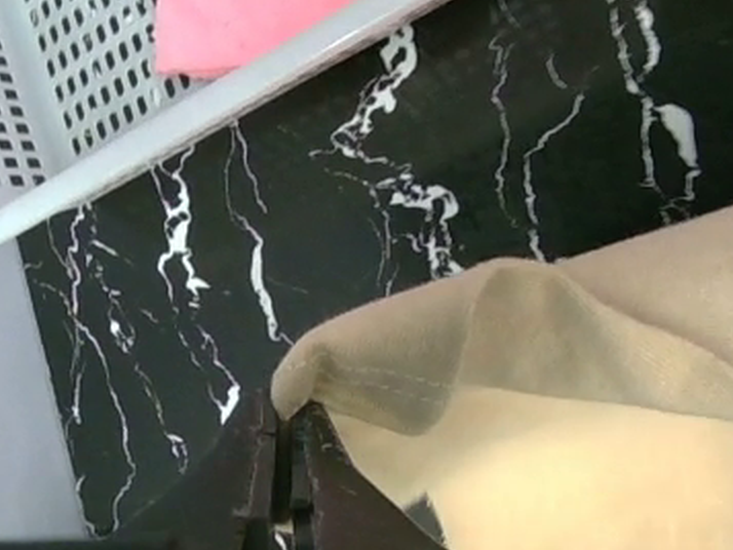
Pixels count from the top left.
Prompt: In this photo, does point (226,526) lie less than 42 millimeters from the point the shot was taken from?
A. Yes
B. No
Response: B

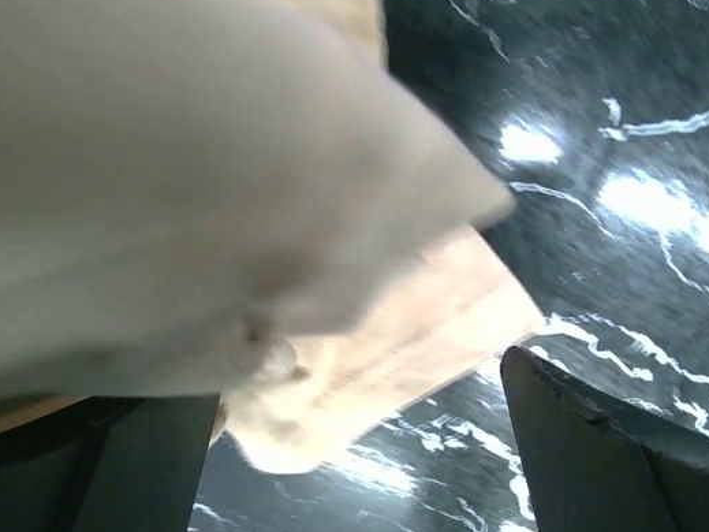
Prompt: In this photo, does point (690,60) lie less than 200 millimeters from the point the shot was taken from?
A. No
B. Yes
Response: B

